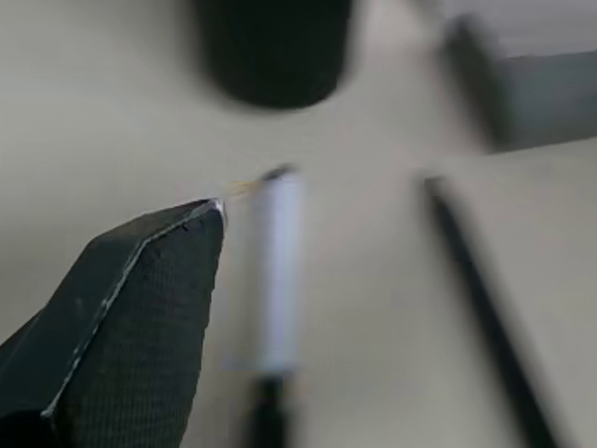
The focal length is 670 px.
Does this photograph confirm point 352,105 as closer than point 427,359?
No

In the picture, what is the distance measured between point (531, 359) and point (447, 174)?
2.75 inches

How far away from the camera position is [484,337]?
0.192m

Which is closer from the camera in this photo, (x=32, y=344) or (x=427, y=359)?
(x=32, y=344)

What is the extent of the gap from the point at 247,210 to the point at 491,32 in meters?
0.130

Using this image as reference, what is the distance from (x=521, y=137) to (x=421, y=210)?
0.147 ft

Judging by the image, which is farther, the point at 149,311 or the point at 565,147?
the point at 565,147

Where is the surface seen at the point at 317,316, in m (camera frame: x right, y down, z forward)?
(0.006, 0.027, 0.197)

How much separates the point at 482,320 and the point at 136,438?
13.8cm

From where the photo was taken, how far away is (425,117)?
0.796 feet

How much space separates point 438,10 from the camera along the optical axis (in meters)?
0.267

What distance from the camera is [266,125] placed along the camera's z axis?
0.239 metres

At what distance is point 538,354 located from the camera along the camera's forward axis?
0.188m

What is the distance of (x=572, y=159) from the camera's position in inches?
9.02

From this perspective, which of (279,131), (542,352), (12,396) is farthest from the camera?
(279,131)

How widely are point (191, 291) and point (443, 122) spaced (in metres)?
0.169

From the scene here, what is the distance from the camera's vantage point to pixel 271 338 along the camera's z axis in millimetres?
192

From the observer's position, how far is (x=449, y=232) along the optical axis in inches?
8.32

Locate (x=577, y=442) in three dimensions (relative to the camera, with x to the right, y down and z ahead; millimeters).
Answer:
(74, 58, 173)

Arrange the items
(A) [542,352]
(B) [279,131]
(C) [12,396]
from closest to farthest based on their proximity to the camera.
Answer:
1. (C) [12,396]
2. (A) [542,352]
3. (B) [279,131]

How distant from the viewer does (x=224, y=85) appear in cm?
24.2

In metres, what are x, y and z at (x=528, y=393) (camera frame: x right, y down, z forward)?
(0.064, 0.047, 0.181)

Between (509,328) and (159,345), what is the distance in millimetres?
137
